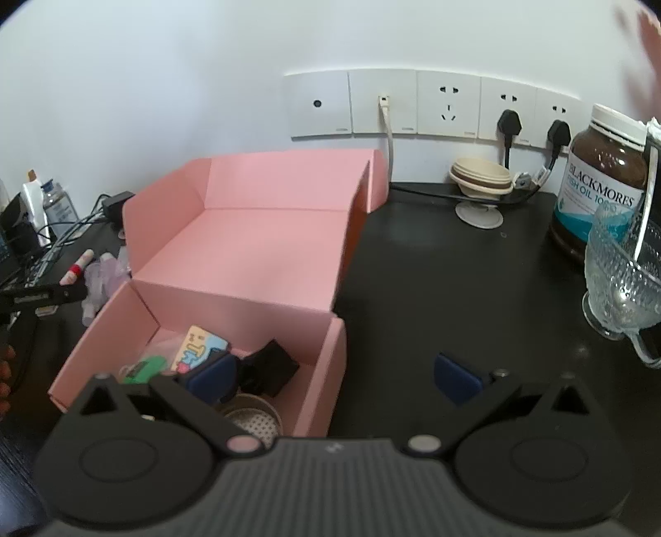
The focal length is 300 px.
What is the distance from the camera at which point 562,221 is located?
24.9 cm

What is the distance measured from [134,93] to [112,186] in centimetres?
20.1

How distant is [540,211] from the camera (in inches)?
12.87

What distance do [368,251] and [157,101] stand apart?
0.40m

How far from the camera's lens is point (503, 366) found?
0.19 m

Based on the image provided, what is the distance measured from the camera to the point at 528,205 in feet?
1.11

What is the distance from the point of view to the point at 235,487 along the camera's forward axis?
0.04 meters

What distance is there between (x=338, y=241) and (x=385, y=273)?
0.07 m

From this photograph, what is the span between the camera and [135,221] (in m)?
0.20

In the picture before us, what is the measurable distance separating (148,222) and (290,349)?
152mm

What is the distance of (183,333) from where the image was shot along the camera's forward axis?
0.747ft

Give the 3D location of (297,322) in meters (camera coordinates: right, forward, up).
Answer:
(-0.020, 0.175, -0.024)

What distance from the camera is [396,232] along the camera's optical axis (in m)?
0.31

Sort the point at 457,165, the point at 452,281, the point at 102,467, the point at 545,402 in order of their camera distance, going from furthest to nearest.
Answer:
the point at 457,165 > the point at 452,281 > the point at 545,402 > the point at 102,467

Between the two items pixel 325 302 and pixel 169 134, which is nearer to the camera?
pixel 325 302

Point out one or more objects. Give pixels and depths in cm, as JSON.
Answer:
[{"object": "pink box", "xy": [326, 364], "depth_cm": 14.0}]

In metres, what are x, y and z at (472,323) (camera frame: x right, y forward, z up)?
(0.109, 0.219, -0.033)

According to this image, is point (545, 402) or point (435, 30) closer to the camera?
point (545, 402)
